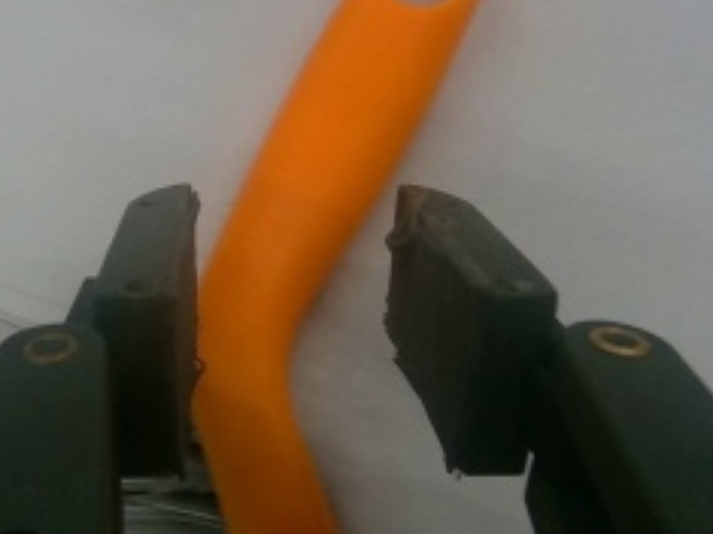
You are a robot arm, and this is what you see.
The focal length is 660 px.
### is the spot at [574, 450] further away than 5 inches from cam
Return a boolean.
false

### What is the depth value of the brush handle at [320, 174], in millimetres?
117 millimetres

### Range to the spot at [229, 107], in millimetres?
132 millimetres

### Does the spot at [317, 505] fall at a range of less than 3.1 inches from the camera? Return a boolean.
false

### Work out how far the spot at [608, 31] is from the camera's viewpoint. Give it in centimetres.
14.5 centimetres

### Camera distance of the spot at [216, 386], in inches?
4.1 inches

